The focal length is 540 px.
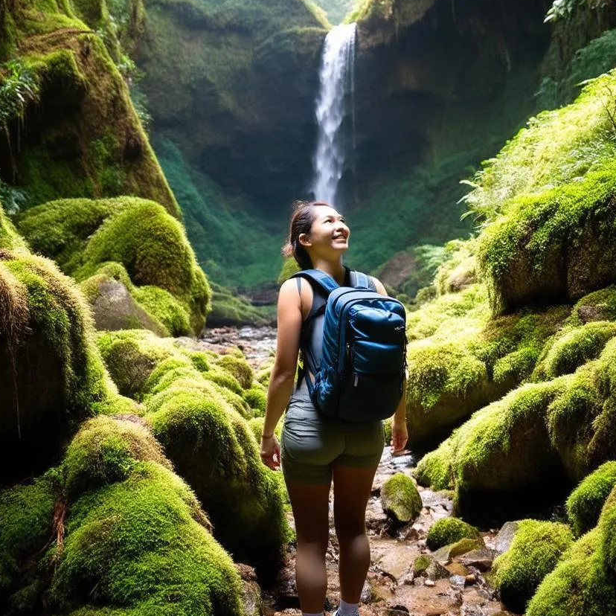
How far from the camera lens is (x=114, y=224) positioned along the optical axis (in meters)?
7.20

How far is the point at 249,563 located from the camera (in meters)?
3.29

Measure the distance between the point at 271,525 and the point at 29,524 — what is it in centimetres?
149

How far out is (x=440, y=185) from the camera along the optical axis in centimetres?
2243

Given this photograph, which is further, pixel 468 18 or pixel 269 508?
pixel 468 18

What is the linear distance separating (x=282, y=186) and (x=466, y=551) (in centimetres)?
2706

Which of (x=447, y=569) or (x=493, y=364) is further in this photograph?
(x=493, y=364)

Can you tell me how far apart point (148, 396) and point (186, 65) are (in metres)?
25.7

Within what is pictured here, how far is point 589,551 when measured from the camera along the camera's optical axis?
228 centimetres

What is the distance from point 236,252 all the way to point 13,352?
24.5 m

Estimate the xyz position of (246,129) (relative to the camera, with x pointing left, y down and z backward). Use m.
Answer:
(3.16, -9.22, -27.61)

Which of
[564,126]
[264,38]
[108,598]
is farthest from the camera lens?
[264,38]

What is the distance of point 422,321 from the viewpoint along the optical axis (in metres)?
7.13

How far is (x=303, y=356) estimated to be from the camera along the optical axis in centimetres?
254

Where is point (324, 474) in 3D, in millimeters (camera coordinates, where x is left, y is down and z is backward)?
(-76, 747, -2475)

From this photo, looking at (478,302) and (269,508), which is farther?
(478,302)

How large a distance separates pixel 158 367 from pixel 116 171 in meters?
5.62

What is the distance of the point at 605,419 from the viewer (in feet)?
9.14

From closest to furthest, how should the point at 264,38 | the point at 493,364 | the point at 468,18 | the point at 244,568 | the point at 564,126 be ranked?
the point at 244,568 < the point at 493,364 < the point at 564,126 < the point at 468,18 < the point at 264,38

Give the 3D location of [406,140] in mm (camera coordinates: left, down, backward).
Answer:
(-4662, -7946, -25271)

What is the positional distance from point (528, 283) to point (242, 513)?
317 cm

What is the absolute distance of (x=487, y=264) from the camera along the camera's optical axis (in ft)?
16.5

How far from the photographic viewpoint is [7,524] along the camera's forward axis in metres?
2.32
